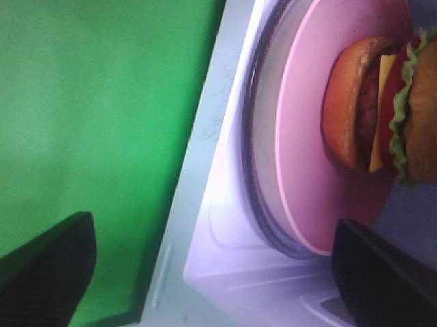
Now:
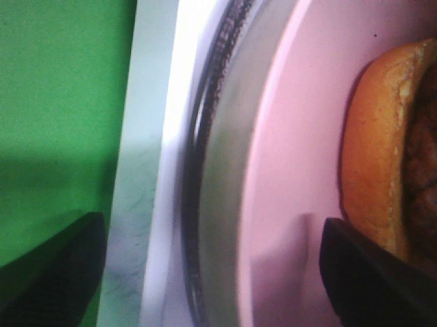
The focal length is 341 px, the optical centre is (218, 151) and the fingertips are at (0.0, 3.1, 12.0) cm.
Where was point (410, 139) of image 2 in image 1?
[363, 84]
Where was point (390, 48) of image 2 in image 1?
[360, 38]
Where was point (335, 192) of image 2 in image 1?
[319, 116]
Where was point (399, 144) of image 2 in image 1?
[356, 86]
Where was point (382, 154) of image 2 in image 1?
[347, 90]
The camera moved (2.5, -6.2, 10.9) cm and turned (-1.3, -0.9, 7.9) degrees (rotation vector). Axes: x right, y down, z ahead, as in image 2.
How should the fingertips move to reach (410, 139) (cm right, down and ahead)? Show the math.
In image 1: (363, 84)
Lens distortion: small
Corrected for the turn = (363, 84) rotated by (1.3, 0.9, -7.9) degrees = (359, 56)
Shift in y = 56 - 139 = -83 px
Pixels from centre = 56 - 151 = -95 px
Depth = (focal length * move down - pixels from centre * move ahead) / shift = (341 * (-6.2) - (-95) * 10.9) / (-83) = (-2114.2 - (-1035.5)) / (-83) = -1078.7 / (-83) = 13.0 cm
Right of the camera = (x - centre x) * depth / focal length = (410 - 218) * 13.0 / 341 = 7.3 cm
Down from the camera = (y - centre y) * depth / focal length = (139 - 151) * 13.0 / 341 = -0.5 cm
Offset = (right, down, depth) - fingertips = (7.3, -0.5, 13.0) - (0.0, 3.1, 12.0) = (7.3, -3.6, 1.0) cm
Between the fingers? no
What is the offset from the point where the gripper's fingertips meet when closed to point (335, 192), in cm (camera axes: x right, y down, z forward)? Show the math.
In image 1: (319, 116)
Lens distortion: small
Corrected for the turn = (319, 116) rotated by (1.3, 0.9, -7.9) degrees = (319, 94)
Shift in y = 94 - 192 = -98 px
Pixels from centre = 94 - 151 = -57 px
Depth = (focal length * move down - pixels from centre * move ahead) / shift = (341 * (-6.2) - (-57) * 10.9) / (-98) = (-2114.2 - (-621.3)) / (-98) = -1492.9 / (-98) = 15.2 cm
Right of the camera = (x - centre x) * depth / focal length = (335 - 218) * 15.2 / 341 = 5.2 cm
Down from the camera = (y - centre y) * depth / focal length = (192 - 151) * 15.2 / 341 = 1.8 cm
Offset = (right, down, depth) - fingertips = (5.2, 1.8, 15.2) - (0.0, 3.1, 12.0) = (5.2, -1.3, 3.2) cm
Between the fingers? no
